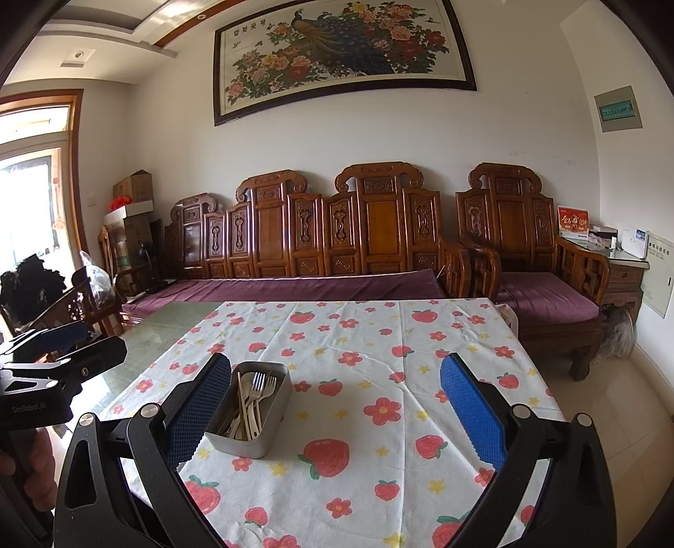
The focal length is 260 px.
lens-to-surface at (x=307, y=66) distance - 1.24 m
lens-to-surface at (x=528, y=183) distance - 1.18 m
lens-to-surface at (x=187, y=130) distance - 1.57 m
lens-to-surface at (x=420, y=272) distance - 1.40 m
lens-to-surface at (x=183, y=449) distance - 0.06 m
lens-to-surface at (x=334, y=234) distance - 1.52 m
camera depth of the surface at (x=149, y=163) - 1.73 m
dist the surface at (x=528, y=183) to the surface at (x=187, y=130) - 2.50 m
